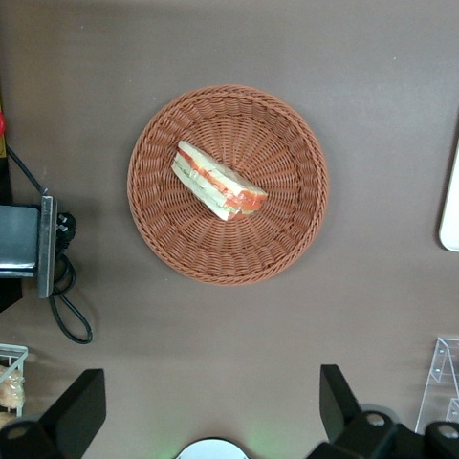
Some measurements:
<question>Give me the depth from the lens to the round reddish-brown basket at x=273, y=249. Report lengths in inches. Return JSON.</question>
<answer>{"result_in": 23.6}</answer>
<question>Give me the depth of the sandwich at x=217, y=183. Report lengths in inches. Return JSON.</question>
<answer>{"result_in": 19.4}</answer>
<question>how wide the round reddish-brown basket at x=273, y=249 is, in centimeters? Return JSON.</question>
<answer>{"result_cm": 29.3}</answer>
